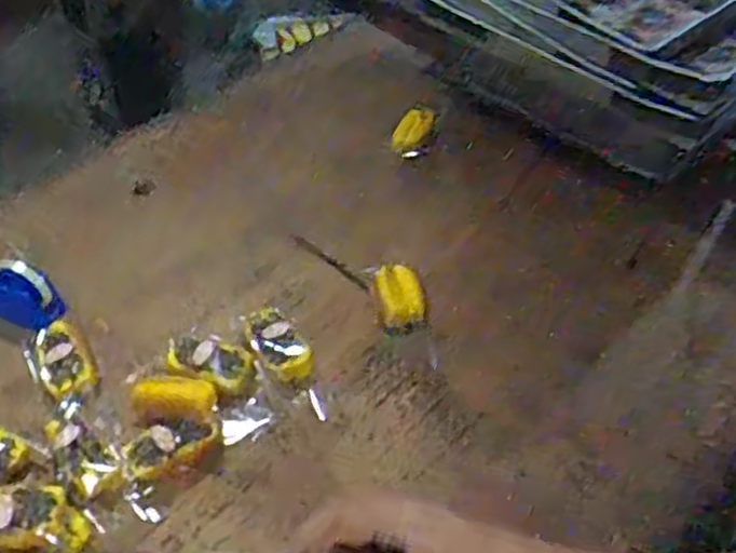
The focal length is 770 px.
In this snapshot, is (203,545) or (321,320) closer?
(203,545)

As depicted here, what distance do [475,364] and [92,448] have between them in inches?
21.24

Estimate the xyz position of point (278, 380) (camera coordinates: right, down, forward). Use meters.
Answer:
(-0.126, 0.147, 1.082)

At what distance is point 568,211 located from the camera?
4.026 feet

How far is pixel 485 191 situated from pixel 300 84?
34.8cm

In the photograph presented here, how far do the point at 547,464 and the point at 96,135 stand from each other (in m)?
0.850

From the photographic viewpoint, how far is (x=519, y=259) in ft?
4.192

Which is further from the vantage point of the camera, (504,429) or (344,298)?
(344,298)

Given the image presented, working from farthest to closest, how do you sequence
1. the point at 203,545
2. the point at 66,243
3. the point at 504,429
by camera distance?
the point at 66,243 > the point at 504,429 > the point at 203,545

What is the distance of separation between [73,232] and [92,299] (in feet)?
0.383

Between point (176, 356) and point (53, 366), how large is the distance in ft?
0.598

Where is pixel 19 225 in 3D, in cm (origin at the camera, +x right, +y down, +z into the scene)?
(-58.1, -8.6, 127.8)

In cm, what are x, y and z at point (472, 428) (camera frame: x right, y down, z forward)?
(14.4, 21.0, 106.1)

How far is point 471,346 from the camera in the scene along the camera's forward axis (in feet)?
3.753

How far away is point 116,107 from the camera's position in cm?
119.4

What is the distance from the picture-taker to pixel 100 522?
3.074 ft

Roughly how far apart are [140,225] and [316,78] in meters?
0.397

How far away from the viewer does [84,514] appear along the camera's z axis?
3.063 feet

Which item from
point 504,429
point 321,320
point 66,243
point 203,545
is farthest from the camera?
point 66,243

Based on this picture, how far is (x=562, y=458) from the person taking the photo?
103.7 cm

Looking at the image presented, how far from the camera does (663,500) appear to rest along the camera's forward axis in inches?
39.49

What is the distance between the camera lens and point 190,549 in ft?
3.140
